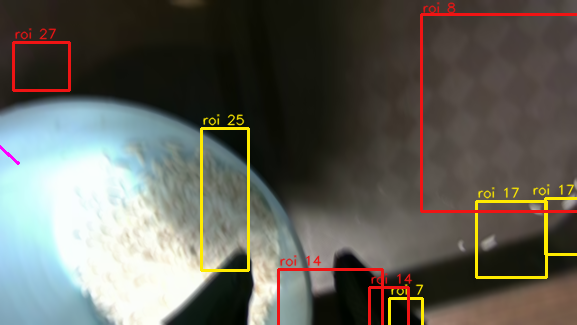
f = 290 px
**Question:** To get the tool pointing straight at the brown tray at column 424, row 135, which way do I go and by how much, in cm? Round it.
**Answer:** Move 6cm to the right and 3cm up to align with the brown tray at column 424, row 135.

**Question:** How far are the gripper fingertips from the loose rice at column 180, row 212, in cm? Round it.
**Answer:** About 5cm straight-line.

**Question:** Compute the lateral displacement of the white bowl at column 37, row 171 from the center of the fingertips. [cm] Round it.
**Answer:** About 9cm to the left.

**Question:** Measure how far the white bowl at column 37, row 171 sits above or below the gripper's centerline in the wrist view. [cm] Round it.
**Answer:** Approximately 2cm up.

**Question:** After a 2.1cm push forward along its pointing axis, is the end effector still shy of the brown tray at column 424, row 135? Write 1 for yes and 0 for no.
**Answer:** 1

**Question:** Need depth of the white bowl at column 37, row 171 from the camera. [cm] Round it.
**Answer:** Around 11cm.

